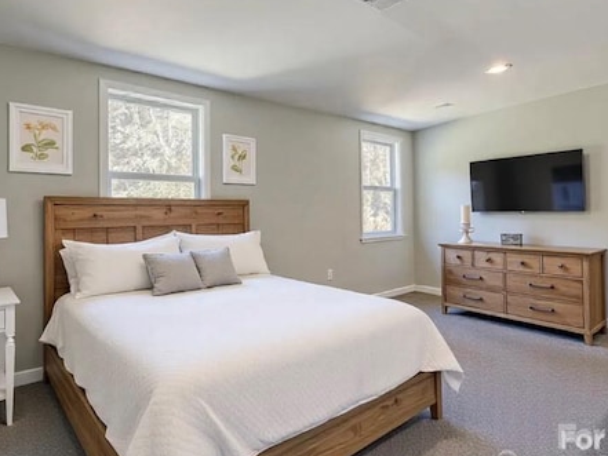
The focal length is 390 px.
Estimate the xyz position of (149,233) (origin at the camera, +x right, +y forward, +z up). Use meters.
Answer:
(-1.29, 3.16, -0.04)

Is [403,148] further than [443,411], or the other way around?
[403,148]

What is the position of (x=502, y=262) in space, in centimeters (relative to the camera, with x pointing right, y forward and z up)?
(203, 440, -35)

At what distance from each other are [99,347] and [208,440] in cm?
72

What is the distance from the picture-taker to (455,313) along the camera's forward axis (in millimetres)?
4909

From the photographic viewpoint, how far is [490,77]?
3.82 metres

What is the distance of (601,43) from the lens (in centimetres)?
312

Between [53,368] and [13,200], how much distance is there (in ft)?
3.90

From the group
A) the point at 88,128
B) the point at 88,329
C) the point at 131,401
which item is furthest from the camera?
the point at 88,128

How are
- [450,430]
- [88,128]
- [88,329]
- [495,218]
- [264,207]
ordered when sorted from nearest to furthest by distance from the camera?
[88,329], [450,430], [88,128], [264,207], [495,218]

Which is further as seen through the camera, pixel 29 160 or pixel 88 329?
pixel 29 160

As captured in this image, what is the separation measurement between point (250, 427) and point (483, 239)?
4.49 m

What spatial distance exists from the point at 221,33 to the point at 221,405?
2.29 m

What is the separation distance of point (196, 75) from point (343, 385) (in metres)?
2.73

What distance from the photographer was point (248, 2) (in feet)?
7.27

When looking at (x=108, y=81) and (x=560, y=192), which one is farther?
(x=560, y=192)

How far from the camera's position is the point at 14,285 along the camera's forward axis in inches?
101

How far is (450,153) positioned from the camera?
18.0 feet

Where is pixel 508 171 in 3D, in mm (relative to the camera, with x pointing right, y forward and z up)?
(2326, 4859, 667)

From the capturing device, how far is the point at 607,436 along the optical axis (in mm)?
2331

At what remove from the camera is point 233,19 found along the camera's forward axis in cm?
241

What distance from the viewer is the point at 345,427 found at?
6.22ft

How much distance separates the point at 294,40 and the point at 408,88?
5.41ft
